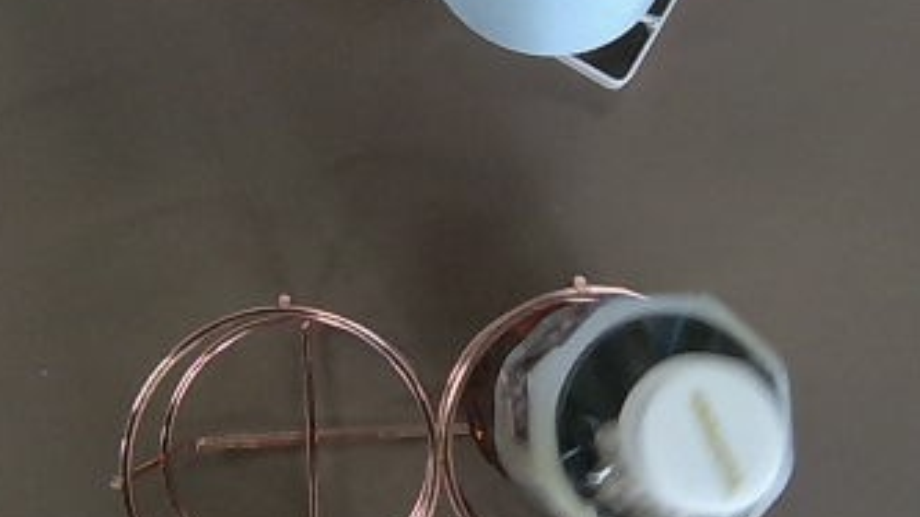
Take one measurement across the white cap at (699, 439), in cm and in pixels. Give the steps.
Actual size ≈ 4.1 cm
Endpoints: (620, 439), (788, 439)
Apparent size = 788 - 620 = 168 px
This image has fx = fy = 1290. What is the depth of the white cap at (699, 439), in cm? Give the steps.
Distance = focal length * actual size / apparent size = 1290 * 4.1 / 168 = 31.5 cm
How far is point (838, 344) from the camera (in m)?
0.473
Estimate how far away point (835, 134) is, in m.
0.476
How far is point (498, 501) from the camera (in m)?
0.476
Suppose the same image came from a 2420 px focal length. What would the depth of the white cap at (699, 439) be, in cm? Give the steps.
Distance = focal length * actual size / apparent size = 2420 * 4.1 / 168 = 59.1 cm
